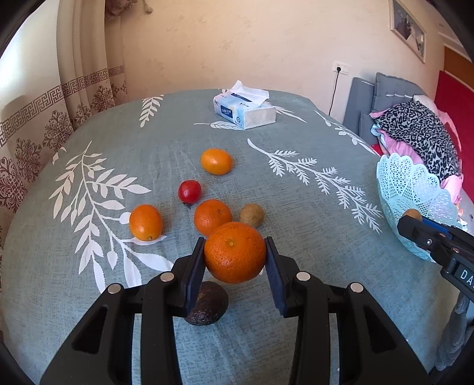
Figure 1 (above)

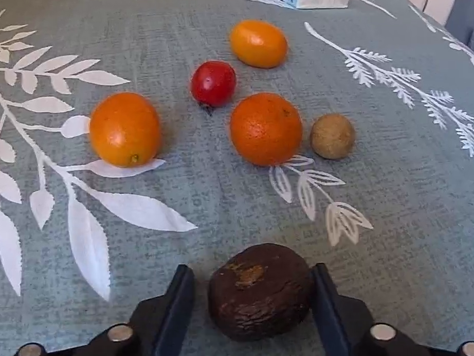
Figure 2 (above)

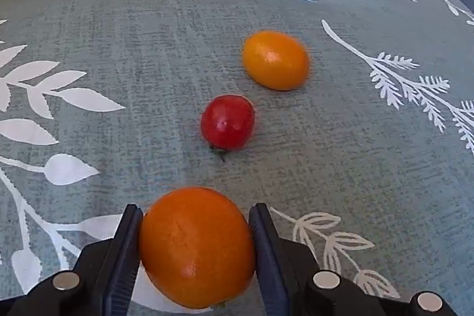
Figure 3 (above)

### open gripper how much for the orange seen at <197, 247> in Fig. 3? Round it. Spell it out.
Four centimetres.

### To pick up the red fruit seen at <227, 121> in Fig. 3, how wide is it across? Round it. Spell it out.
Three centimetres.

